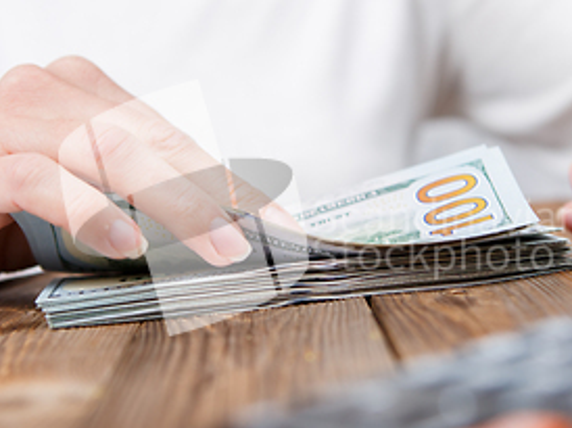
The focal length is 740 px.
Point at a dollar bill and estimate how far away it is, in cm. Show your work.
Position in the image: (335, 251)
Endpoints: (38, 305), (556, 230)
Size in the image = √((556 - 38)² + (305 - 230)²) = 523 px
Real size ≈ 14.4 cm
Distance from the camera = focal length · real size / size in the image = 740 · 14.4 / 523 = 20.4 cm
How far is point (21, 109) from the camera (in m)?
0.213
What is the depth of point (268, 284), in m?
0.196
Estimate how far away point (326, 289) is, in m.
0.197
